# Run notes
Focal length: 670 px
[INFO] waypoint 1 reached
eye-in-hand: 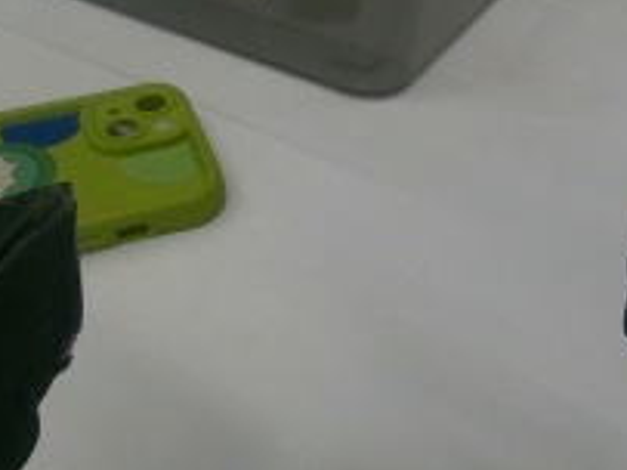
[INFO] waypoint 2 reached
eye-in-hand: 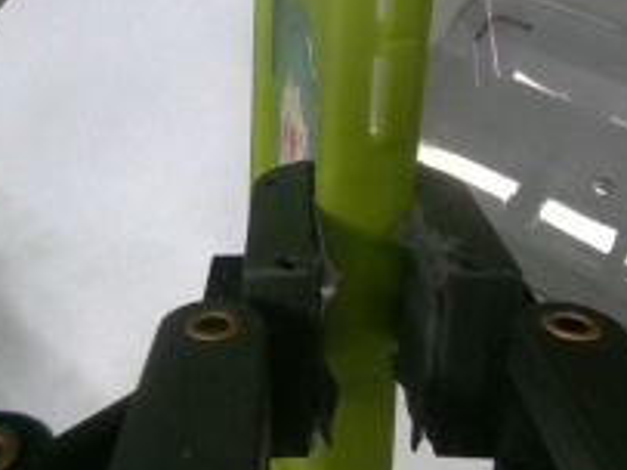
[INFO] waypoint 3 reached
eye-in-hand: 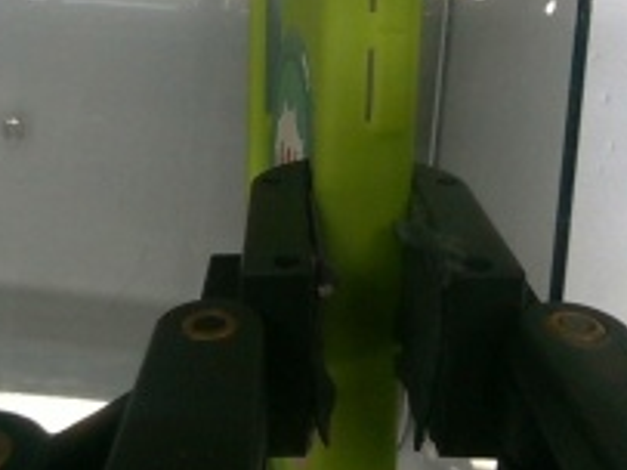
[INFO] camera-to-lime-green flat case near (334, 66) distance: 0.085 m.
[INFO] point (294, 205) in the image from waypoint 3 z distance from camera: 0.093 m.
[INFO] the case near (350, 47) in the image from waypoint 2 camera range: 0.084 m.
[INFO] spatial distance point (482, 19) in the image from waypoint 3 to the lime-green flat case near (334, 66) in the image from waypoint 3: 0.102 m.
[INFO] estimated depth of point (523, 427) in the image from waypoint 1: 0.180 m.
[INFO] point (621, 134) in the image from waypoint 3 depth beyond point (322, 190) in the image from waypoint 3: 0.086 m.
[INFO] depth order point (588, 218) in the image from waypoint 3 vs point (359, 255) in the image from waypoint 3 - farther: Point (588, 218) in the image from waypoint 3.
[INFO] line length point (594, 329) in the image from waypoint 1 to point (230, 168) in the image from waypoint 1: 0.133 m.
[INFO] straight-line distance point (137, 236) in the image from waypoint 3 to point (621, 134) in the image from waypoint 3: 0.131 m.
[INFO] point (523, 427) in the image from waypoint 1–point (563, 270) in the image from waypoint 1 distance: 0.060 m.
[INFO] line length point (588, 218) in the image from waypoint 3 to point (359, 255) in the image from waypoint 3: 0.108 m.
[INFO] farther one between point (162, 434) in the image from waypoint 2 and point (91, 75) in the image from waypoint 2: Point (91, 75) in the image from waypoint 2.
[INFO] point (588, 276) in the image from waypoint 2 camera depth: 0.302 m.
